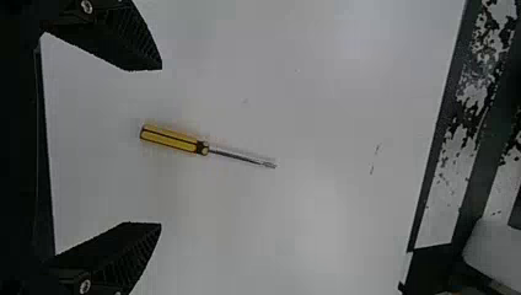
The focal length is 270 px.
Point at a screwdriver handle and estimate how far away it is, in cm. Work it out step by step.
Location: (154, 134)
Edge pixels: (142, 131), (209, 149)
Size in the image = sqrt((209 - 142)^2 + (149 - 131)^2) = 69 px
Actual size ≈ 7.8 cm
Depth = focal length * actual size / size in the image = 270 * 7.8 / 69 = 30.5 cm
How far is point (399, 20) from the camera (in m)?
0.411
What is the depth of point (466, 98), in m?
1.677
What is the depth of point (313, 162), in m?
0.411
